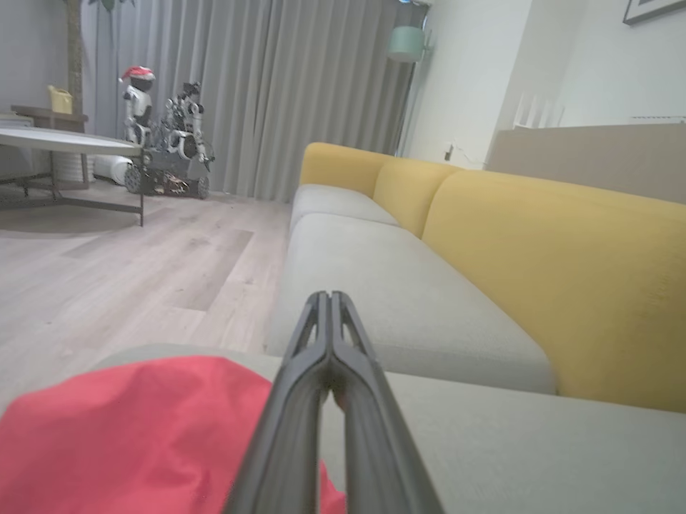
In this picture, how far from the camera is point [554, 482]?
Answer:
0.333 meters
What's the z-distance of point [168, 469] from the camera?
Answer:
0.185 meters
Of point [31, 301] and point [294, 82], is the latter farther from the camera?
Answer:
yep
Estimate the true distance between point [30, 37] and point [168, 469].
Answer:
3.421 meters
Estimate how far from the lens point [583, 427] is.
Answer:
0.434 meters
